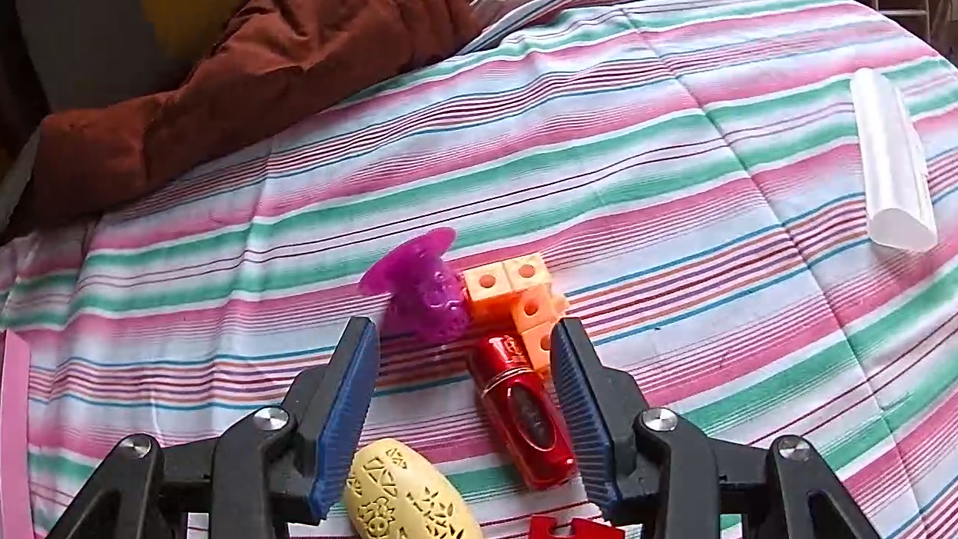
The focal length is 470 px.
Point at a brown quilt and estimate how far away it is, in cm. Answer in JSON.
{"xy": [356, 0], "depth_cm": 38.1}
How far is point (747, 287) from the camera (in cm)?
20.2
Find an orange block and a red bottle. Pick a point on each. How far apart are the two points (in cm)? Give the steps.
Orange block: pixel (488, 288), depth ≈ 21.4 cm
Red bottle: pixel (514, 396), depth ≈ 17.5 cm
Difference across the image ≈ 3.8 cm
Depth difference = 21.4 - 17.5 = 3.9 cm
Straight-line distance = √(difference across the image² + depth difference²) = √(3.8² + 3.9²) = 5.4 cm
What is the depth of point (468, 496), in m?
0.169
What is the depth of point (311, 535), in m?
0.163
